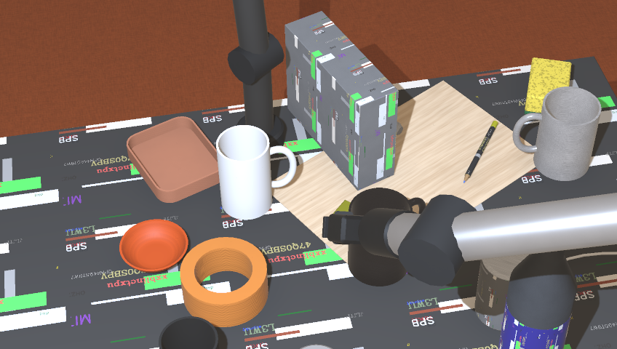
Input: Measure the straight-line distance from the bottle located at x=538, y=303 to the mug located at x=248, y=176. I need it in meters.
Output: 0.47
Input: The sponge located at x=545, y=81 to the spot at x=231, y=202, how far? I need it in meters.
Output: 0.52
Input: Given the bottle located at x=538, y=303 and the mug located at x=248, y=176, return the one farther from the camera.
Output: mug
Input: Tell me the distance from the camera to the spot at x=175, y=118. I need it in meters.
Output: 1.81
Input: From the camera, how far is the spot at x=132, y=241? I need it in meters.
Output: 1.65
